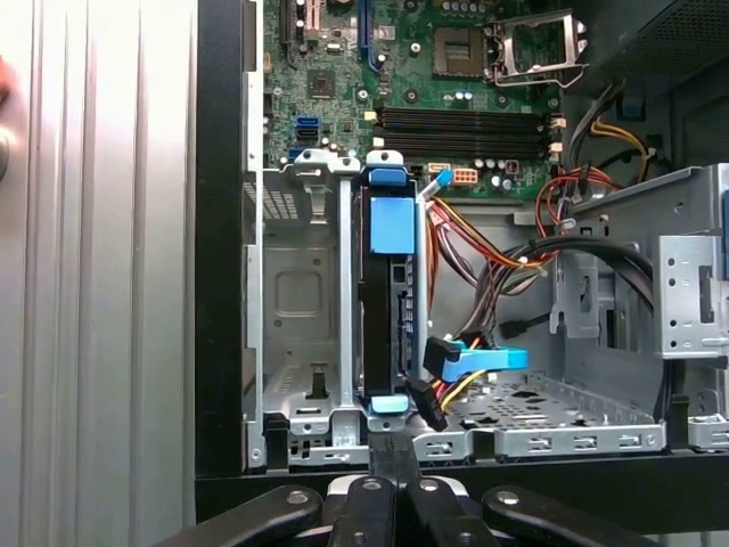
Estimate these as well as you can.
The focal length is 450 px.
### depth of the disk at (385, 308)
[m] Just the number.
0.213

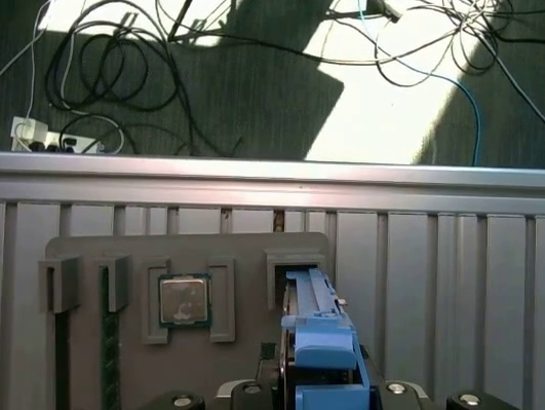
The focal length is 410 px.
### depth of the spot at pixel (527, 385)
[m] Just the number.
0.308

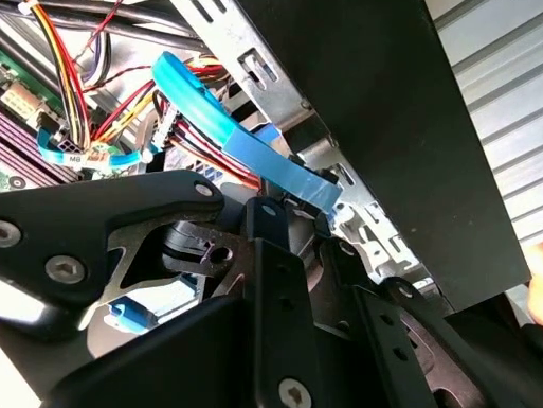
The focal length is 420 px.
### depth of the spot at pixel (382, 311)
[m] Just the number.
0.100

